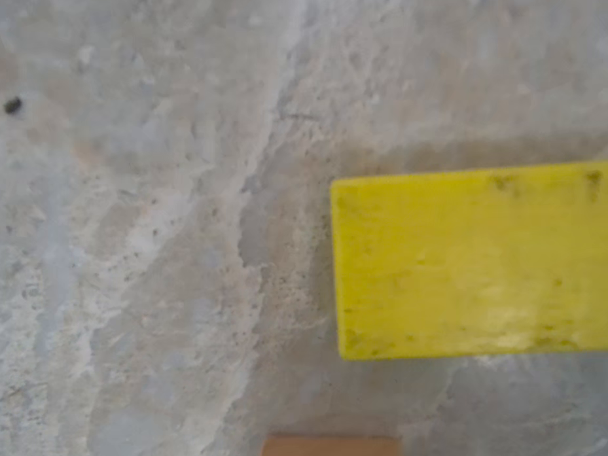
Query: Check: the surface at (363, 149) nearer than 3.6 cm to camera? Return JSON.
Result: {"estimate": false}
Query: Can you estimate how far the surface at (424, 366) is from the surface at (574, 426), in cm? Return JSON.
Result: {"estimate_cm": 3.5}
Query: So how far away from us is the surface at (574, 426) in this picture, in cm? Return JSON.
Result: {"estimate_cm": 8.7}
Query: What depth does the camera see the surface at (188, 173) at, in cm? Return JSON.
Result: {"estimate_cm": 9.0}
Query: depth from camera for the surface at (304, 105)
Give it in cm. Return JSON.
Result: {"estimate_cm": 8.7}
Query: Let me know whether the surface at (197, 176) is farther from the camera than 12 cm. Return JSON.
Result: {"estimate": false}
